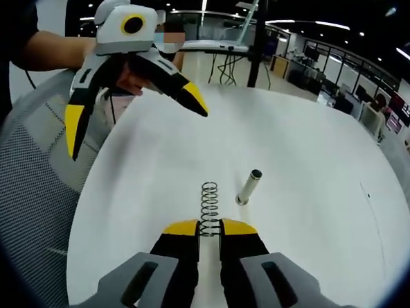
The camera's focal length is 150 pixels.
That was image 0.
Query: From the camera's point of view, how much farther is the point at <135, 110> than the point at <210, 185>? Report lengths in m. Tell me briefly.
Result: Roughly 0.131 metres farther from the camera.
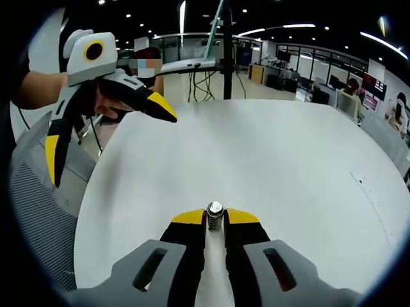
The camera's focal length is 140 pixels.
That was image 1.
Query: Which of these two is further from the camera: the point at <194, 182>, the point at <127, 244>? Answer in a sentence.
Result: The point at <194, 182> is deeper.
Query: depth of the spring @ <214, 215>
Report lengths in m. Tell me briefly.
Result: Approximately 0.113 metres.
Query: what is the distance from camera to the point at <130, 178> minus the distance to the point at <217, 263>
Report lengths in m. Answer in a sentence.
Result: The point at <130, 178> sits 0.092 metres further back.
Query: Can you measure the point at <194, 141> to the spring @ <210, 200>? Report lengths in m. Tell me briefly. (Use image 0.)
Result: Approximately 0.113 metres.
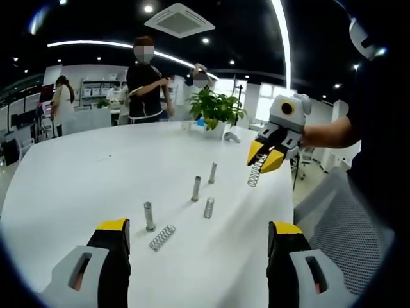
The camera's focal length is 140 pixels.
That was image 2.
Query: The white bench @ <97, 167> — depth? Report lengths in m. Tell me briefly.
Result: Maybe 0.332 metres.
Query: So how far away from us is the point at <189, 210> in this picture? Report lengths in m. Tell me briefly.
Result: About 0.256 metres.
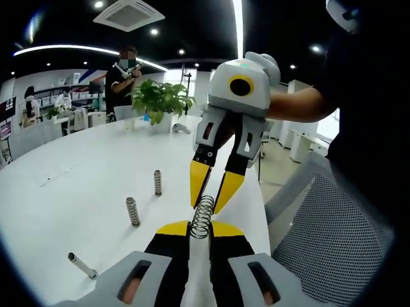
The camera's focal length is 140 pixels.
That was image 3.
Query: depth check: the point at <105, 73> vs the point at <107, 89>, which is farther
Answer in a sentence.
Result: The point at <105, 73> is deeper.
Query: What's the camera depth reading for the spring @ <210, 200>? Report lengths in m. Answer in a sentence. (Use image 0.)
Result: Its depth is about 0.177 metres.
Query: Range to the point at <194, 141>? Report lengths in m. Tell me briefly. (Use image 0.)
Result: Roughly 0.254 metres.
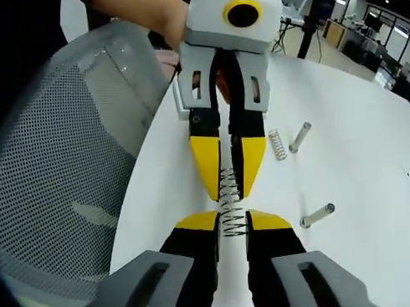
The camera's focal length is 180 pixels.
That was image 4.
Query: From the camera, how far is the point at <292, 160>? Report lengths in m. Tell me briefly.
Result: Roughly 0.249 metres.
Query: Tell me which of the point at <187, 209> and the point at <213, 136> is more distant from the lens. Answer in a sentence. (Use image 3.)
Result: I think the point at <187, 209>.
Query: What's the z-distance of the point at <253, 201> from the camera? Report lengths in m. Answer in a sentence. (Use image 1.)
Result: It's roughly 0.174 metres from the lens.
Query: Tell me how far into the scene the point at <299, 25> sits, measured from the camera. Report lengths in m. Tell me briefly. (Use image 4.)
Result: 0.339 metres, roughly.
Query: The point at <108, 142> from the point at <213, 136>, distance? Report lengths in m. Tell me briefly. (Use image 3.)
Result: Around 0.614 metres, point to point.
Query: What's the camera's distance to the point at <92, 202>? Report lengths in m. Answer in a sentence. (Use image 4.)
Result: I'd estimate 0.189 metres.
